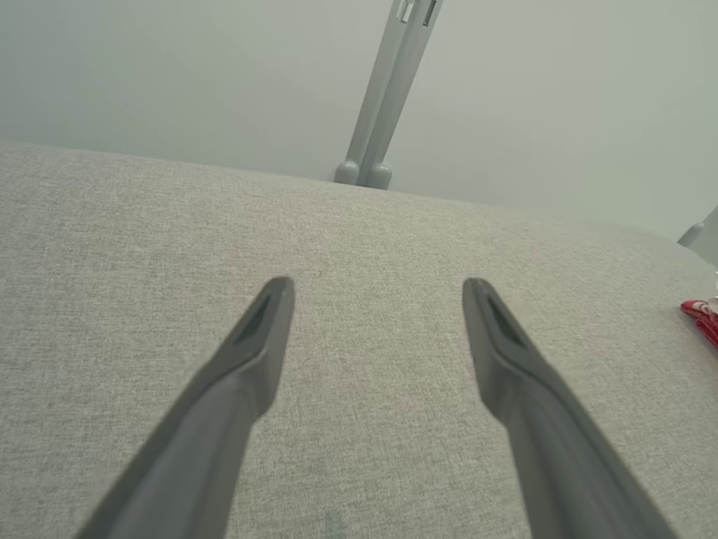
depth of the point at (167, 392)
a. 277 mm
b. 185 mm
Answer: b.
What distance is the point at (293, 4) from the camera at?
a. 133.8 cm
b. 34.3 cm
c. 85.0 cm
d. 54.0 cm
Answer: d.
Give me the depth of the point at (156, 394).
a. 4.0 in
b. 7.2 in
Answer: b.
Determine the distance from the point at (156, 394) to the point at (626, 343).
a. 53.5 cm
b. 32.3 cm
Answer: b.
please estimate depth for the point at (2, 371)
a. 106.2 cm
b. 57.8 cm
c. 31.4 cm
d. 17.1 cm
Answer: d.
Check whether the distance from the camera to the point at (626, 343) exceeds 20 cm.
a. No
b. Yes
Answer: b.
